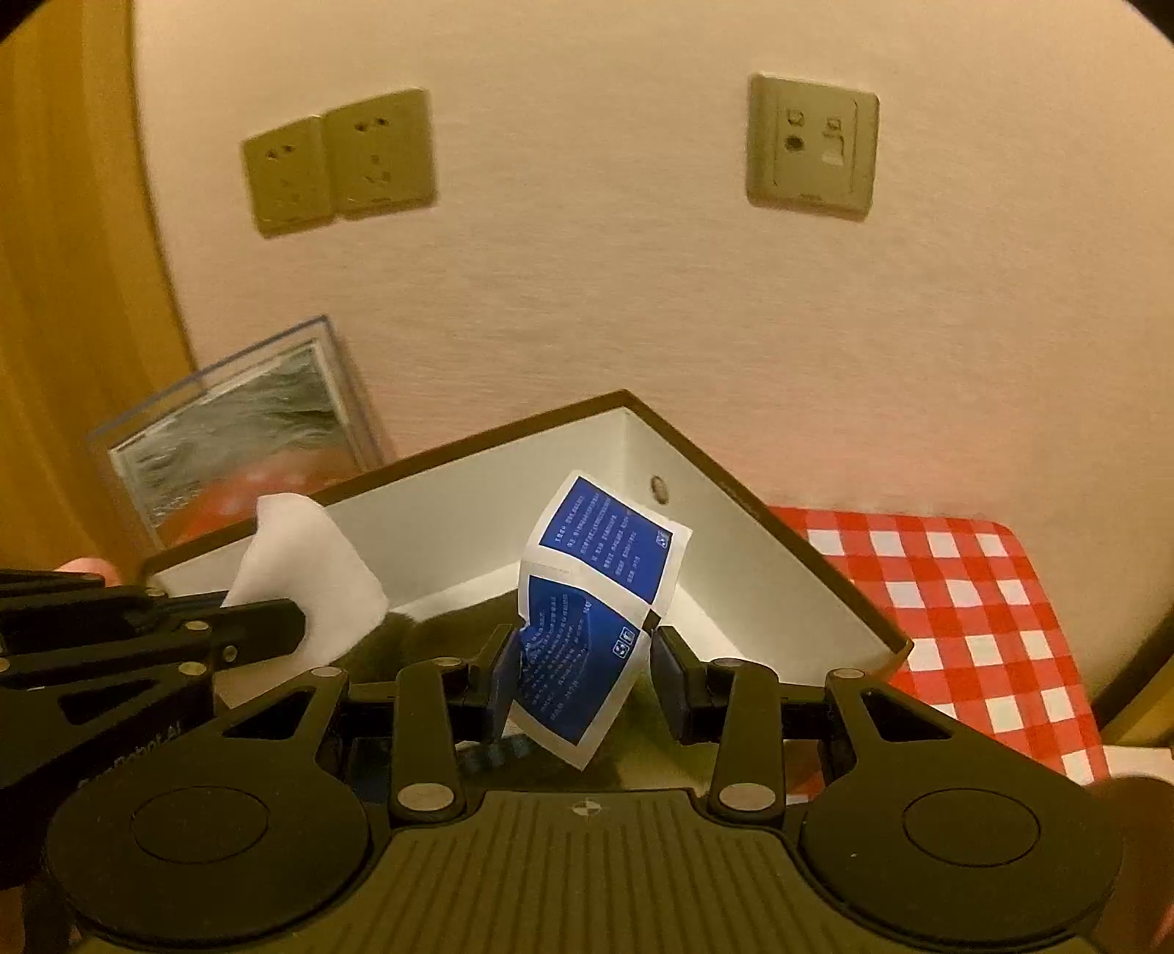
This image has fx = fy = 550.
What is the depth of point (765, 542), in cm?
27.6
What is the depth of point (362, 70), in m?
0.27
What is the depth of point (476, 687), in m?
0.10
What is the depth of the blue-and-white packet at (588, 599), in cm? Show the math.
Real size ≈ 7.7 cm
Edge pixels: (521, 729), (637, 506)
Apparent size = sqrt((637 - 521)^2 + (729 - 506)^2) = 251 px
Depth = focal length * real size / apparent size = 550 * 7.7 / 251 = 16.9 cm
